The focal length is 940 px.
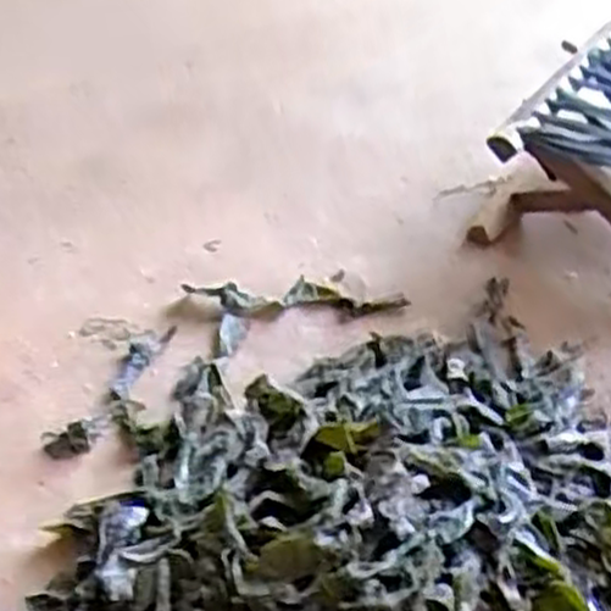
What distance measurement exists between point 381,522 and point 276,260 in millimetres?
415

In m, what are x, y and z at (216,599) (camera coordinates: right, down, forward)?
(-0.057, 0.187, 0.590)

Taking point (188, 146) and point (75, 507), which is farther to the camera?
point (188, 146)

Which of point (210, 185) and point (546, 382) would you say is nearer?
point (546, 382)

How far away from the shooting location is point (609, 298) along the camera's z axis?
89.3cm

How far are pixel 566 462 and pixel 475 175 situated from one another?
413 mm

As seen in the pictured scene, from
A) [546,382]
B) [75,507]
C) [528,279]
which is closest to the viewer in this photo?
[75,507]

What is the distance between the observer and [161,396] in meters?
0.813

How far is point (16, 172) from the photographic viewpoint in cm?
112.8

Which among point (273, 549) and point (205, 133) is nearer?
point (273, 549)

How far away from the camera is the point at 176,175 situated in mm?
1066

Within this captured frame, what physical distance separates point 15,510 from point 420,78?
69.3cm

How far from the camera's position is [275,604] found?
1.839 ft

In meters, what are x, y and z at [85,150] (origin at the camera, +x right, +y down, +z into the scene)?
(-0.242, -0.171, 1.041)

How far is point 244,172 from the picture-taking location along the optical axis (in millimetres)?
1053

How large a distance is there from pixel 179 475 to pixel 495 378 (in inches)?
10.94

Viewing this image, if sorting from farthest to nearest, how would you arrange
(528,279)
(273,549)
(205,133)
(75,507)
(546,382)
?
(205,133) > (528,279) > (546,382) > (75,507) > (273,549)

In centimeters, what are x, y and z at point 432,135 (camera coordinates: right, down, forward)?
(13.7, -18.3, 102.4)

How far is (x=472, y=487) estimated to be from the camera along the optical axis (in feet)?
2.083

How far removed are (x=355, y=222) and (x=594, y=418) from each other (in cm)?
30.4

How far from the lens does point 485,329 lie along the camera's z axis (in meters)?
0.839

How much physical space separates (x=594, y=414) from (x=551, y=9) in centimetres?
60.5

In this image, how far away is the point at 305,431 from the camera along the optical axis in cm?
68.7
